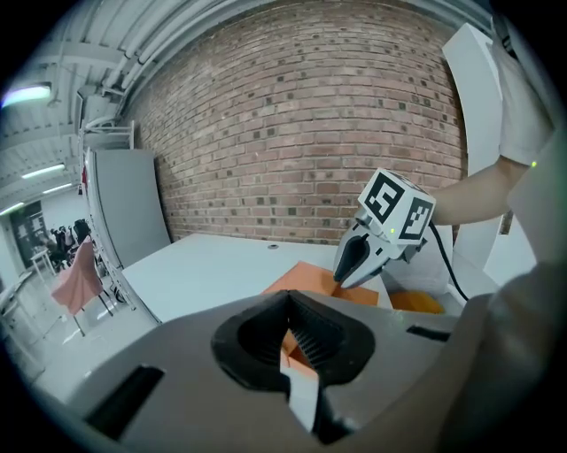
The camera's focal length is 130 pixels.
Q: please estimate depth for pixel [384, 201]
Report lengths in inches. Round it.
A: 6 in
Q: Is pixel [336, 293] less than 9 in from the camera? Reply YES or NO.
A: NO
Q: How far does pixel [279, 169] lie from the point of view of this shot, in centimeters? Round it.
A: 65 cm
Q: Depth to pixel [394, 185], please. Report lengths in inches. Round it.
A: 5 in
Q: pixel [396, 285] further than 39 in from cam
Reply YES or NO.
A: NO
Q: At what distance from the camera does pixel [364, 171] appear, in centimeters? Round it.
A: 55 cm
